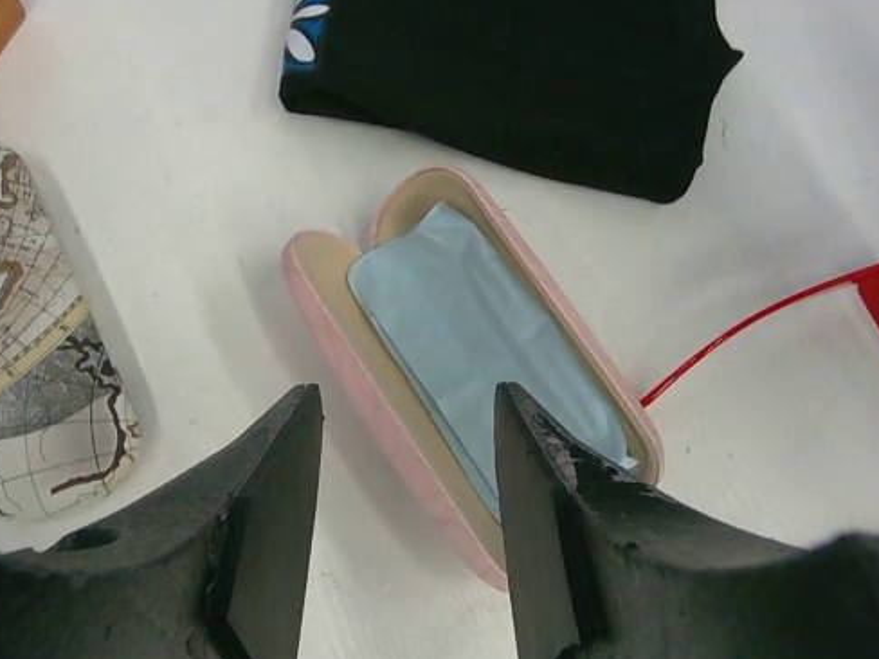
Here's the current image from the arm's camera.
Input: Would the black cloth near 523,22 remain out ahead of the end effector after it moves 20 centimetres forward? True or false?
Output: true
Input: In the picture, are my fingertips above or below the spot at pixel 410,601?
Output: above
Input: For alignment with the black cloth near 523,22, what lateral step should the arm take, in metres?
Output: 0.057 metres right
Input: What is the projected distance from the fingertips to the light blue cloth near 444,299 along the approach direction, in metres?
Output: 0.113 metres
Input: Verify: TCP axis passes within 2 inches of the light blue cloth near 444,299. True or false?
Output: false
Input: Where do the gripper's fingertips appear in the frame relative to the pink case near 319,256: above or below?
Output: below
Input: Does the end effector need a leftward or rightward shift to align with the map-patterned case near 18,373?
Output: left
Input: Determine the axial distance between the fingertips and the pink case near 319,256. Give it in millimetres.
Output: 116 millimetres
